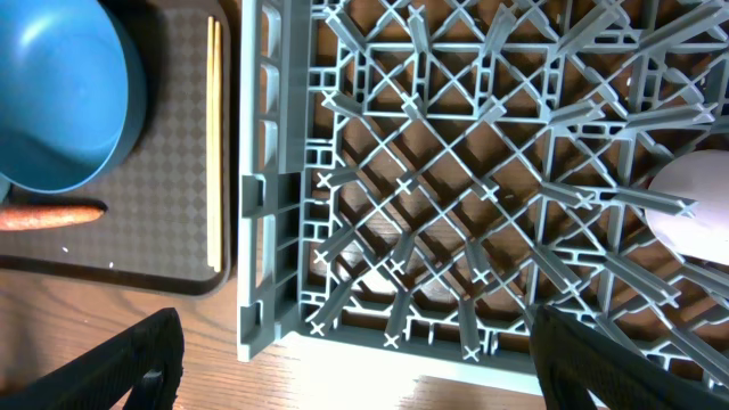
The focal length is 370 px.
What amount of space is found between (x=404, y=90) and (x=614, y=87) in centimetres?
15.8

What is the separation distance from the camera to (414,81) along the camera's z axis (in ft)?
0.985

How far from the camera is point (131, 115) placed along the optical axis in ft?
1.098

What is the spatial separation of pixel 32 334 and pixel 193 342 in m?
0.230

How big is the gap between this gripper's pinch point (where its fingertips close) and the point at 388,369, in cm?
29.4

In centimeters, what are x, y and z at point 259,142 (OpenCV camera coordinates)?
(-7.4, -4.4, 27.0)

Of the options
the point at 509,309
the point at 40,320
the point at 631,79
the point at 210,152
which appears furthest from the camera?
the point at 40,320

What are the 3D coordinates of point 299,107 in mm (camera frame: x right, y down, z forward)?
(-52, -80, 309)

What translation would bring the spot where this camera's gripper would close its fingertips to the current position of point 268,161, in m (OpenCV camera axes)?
(-0.069, -0.067, 0.183)

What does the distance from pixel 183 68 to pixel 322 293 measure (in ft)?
0.839

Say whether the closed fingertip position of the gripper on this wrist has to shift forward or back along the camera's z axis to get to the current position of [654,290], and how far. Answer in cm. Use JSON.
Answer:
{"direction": "forward", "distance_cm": 12.6}

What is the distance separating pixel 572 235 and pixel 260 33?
0.275 metres

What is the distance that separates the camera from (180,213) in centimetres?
38.1

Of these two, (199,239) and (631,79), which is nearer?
(631,79)

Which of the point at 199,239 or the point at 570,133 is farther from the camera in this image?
the point at 199,239

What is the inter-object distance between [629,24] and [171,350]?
34.3cm

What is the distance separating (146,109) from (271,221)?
202 millimetres

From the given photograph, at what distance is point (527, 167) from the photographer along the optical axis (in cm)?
29.3

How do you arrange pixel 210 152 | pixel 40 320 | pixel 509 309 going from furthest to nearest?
1. pixel 40 320
2. pixel 210 152
3. pixel 509 309

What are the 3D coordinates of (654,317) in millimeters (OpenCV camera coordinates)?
(235, 91, 293)

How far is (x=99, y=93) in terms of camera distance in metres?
0.379

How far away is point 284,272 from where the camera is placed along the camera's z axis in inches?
12.96

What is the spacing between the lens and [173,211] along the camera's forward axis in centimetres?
38.3

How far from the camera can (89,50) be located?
37.3 cm

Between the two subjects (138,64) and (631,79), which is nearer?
(631,79)

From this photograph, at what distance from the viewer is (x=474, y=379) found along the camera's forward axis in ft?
1.016

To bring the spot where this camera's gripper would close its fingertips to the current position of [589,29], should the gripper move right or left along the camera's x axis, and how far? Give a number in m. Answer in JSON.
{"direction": "right", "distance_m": 0.140}
